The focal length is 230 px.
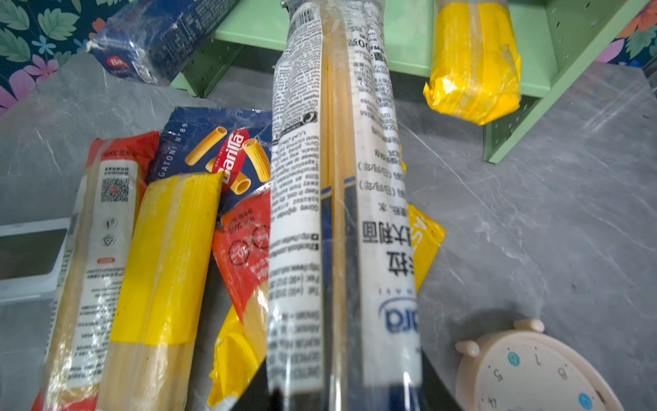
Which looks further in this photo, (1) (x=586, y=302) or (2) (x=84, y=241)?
(1) (x=586, y=302)

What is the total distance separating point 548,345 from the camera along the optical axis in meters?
0.213

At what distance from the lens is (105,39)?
0.213 metres

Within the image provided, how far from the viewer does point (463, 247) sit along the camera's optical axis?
286 mm

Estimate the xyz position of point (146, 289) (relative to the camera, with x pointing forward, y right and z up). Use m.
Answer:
(0.203, -0.173, -0.076)

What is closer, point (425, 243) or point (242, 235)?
point (242, 235)

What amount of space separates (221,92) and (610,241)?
612mm

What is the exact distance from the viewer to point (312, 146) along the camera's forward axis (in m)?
0.090

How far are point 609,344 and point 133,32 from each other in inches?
21.60

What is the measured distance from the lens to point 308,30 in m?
0.143

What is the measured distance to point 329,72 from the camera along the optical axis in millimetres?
114

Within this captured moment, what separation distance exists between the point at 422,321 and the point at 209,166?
29.2 centimetres

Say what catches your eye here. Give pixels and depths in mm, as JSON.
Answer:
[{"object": "beige round timer", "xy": [533, 370], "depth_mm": 205}]

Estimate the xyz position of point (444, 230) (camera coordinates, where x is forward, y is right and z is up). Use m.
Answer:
(0.276, 0.121, -0.036)

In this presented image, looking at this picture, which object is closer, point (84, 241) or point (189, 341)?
point (189, 341)

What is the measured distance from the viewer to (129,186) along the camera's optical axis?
9.24 inches

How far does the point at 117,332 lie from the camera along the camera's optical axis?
0.656ft

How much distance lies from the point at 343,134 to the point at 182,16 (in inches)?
10.40
